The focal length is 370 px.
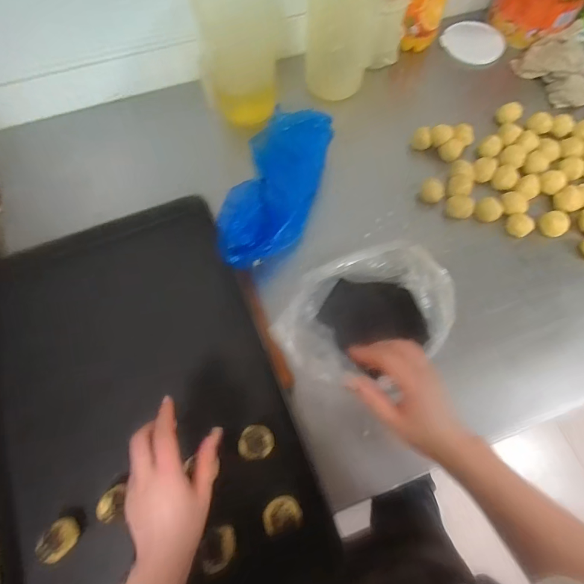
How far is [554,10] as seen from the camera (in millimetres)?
758

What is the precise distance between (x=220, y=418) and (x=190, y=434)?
47mm

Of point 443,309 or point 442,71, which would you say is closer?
point 443,309

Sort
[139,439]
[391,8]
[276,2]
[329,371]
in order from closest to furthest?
[139,439] → [329,371] → [276,2] → [391,8]

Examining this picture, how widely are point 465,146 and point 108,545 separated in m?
0.863

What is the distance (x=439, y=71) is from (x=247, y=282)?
702mm

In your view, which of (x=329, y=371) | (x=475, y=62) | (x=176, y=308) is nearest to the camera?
(x=329, y=371)

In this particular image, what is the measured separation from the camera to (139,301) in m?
0.537

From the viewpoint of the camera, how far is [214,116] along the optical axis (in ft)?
2.180

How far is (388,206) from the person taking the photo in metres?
0.665

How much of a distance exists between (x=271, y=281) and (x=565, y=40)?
87.2cm

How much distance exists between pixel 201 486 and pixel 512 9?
1097mm

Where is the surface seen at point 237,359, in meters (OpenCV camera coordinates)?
(-0.088, 0.108, 0.594)

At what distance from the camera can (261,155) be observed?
66.8 centimetres

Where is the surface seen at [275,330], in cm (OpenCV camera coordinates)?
(-2.2, 5.1, 48.0)

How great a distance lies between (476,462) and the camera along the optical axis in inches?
13.40

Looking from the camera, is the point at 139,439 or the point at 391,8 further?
the point at 391,8

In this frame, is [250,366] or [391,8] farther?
[391,8]

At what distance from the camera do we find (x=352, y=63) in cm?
71.7

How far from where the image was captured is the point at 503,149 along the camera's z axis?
698mm

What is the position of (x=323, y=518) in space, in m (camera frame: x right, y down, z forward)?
(0.038, 0.279, 0.455)

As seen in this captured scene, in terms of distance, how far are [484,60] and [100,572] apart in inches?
45.71

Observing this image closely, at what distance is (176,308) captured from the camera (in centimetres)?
56.9
